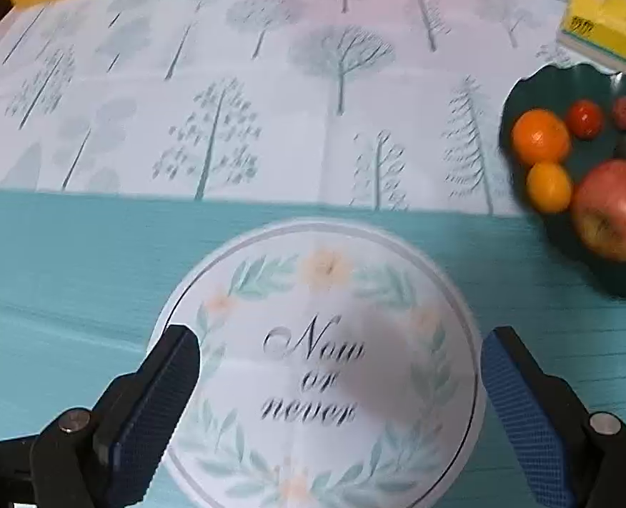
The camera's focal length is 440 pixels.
is the surface at (552, 118) behind the surface at (259, 471) depth-wise
Reply YES or NO.

YES

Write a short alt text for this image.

Robot gripper above a patterned tablecloth, with a dark dish of fruit off to the right.

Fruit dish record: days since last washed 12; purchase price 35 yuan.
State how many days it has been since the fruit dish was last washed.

It has been 12 days since the fruit dish was last washed.

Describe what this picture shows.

A two-fingered gripper reaches over a tablecloth with a teal band, printed trees and a round floral design with lettering, while a dark green dish of fruit sits at the right near a yellow object.

